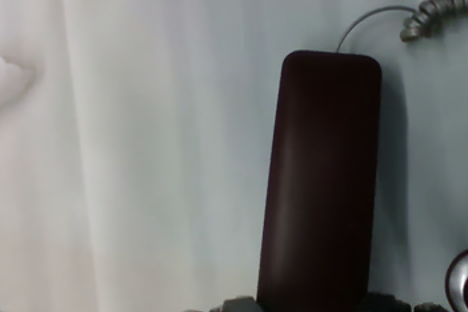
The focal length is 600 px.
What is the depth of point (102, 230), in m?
0.29
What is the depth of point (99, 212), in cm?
28.8
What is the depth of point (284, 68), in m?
0.27
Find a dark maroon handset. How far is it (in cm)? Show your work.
Pixel: (320, 199)
Edges: (268, 187), (374, 196)
Apparent size = √((374 − 268)² + (196 − 187)²) = 106 px
Actual size ≈ 4.6 cm
Distance = focal length × actual size / apparent size = 600 × 4.6 / 106 = 26.0 cm
